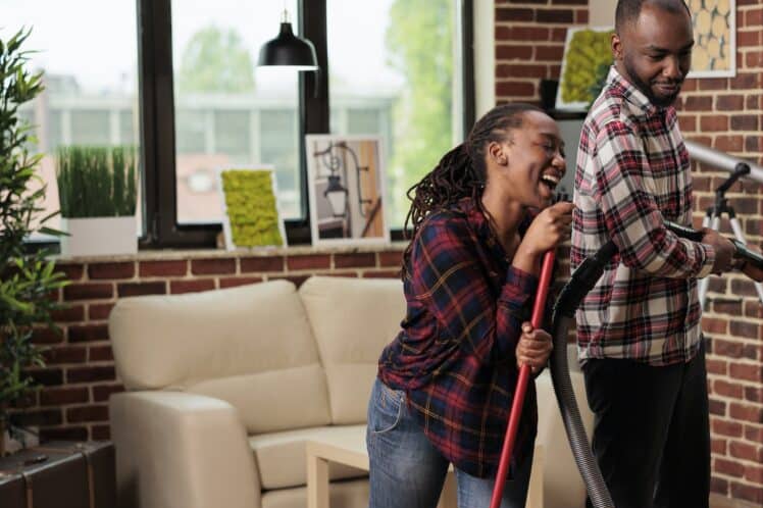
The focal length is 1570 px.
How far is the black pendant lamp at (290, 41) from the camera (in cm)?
576.2
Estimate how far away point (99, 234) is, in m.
5.711
